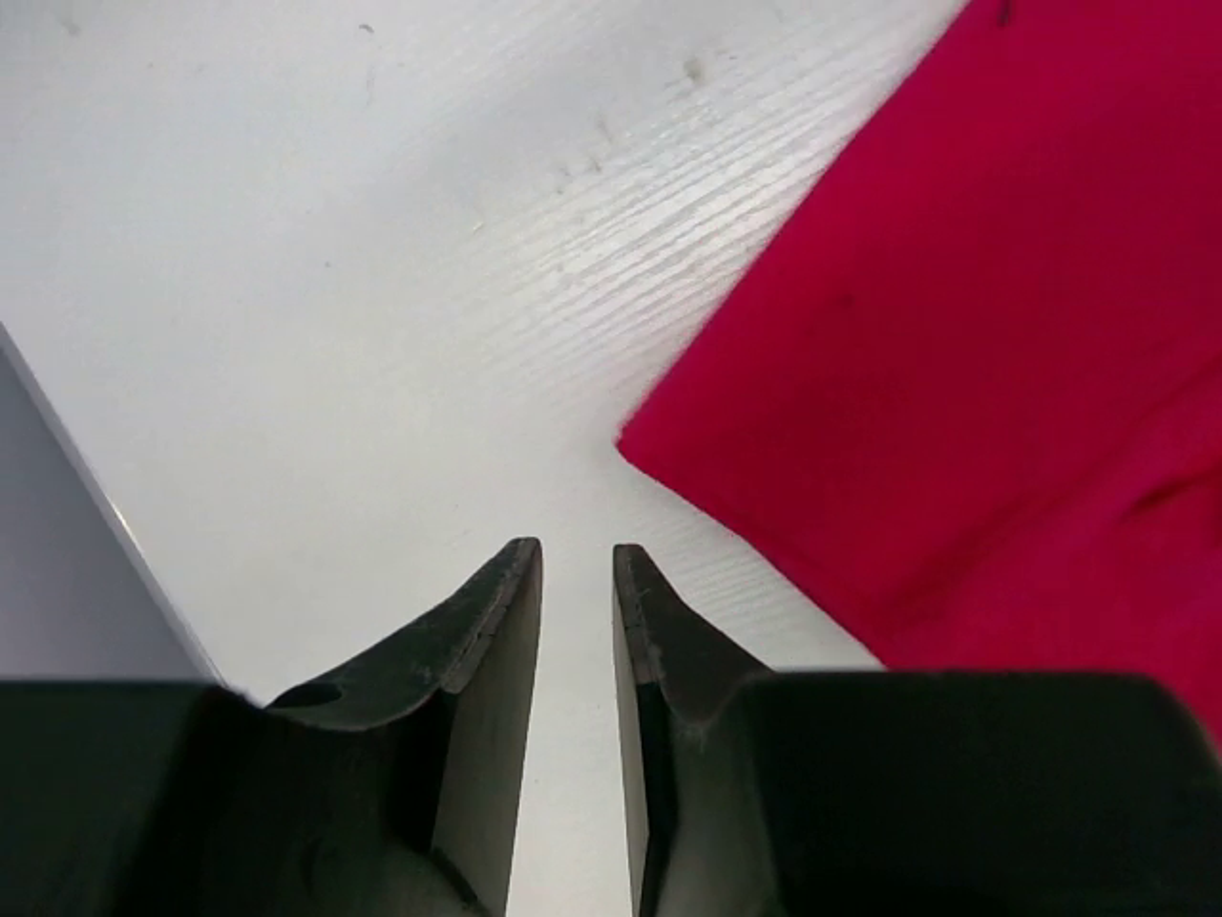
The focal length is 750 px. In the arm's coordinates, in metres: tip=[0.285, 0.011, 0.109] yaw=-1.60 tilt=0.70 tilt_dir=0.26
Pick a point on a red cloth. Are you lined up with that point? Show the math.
Red cloth: pixel (948, 402)
Going straight down, the gripper lands at: (656, 462)
Gap right in the picture: about 0.084 m
Gap up in the picture: about 0.022 m
Picture right, in the arm's axes = (cos(yaw), sin(yaw)) = (cos(-1.60), sin(-1.60)) = (-0.029, -1.000)
Picture up, in the arm's axes = (-sin(yaw), cos(yaw)) = (1.000, -0.029)
Move = gap right * picture right + gap up * picture up = 0.084 * (-0.029, -1.000) + 0.022 * (1.000, -0.029) = (0.020, -0.085) m
Target = tip + move = (0.285, 0.011) + (0.020, -0.085) = (0.305, -0.074) m
Length of the move = sqrt(0.020^2 + (-0.085)^2) = 0.087 m
Lined up (within 0.02 m)? 0.087 >= 0.02, so no
